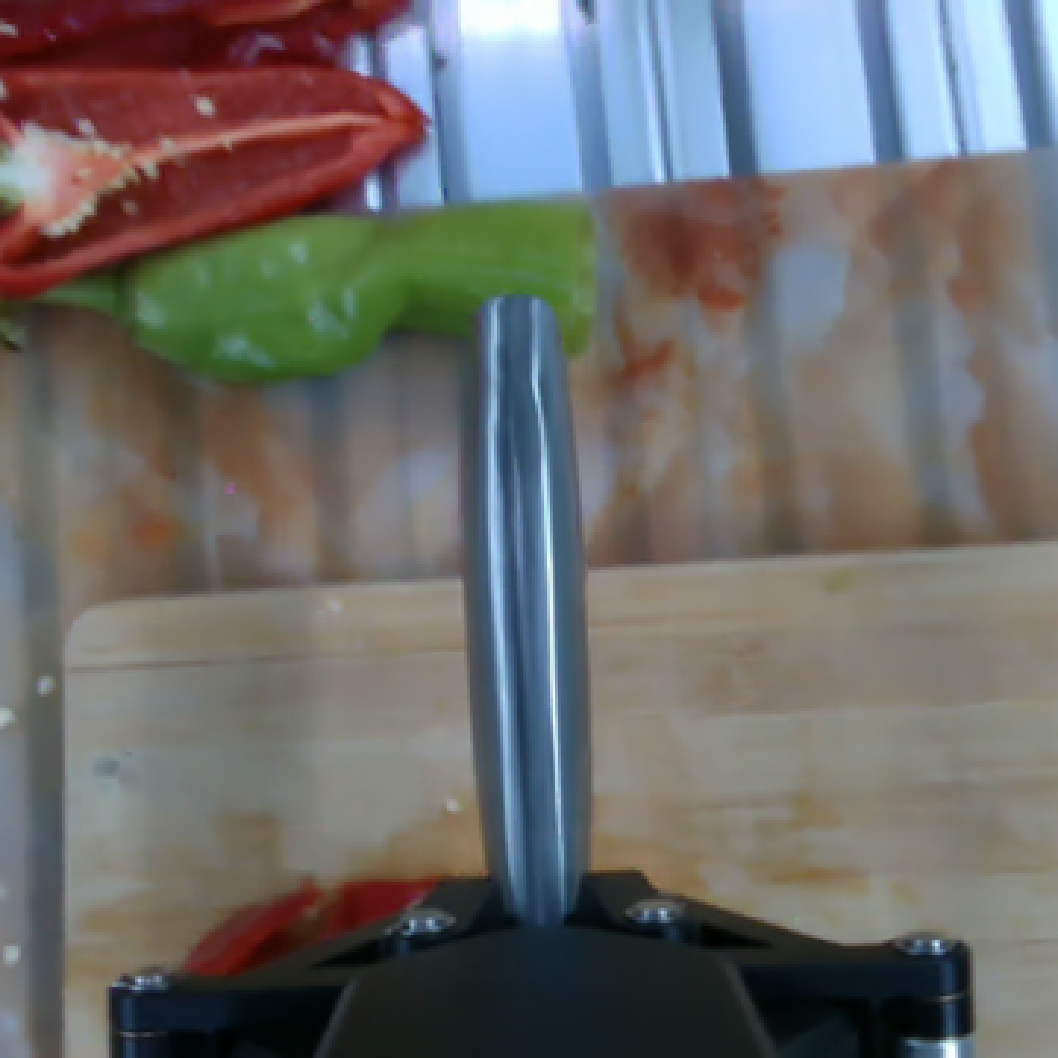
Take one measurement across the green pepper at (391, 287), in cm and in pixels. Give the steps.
Real size ~ 12.7 cm
Edge pixels: (109, 317), (594, 267)
Size in the image = sqrt((594 - 109)**2 + (317 - 267)**2) = 488 px
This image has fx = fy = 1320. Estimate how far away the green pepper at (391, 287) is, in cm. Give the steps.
Distance from the camera = focal length * real size / size in the image = 1320 * 12.7 / 488 = 34.4 cm
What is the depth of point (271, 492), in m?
0.362
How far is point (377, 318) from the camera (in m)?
0.340
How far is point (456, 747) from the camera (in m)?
0.333
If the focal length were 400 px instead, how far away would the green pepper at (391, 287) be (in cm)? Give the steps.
Distance from the camera = focal length * real size / size in the image = 400 * 12.7 / 488 = 10.4 cm
